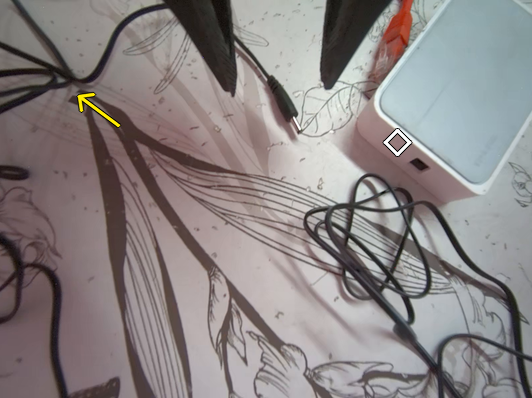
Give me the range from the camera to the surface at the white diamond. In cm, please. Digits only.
11.0
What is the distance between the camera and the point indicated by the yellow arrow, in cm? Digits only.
13.5
